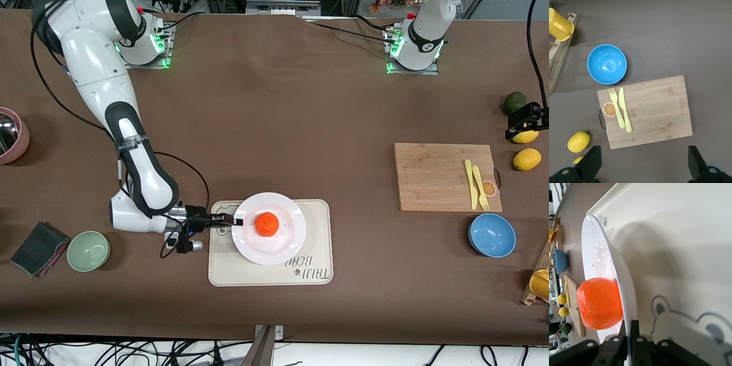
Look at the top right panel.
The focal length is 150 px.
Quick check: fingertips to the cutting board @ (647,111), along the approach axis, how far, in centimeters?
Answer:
39.5
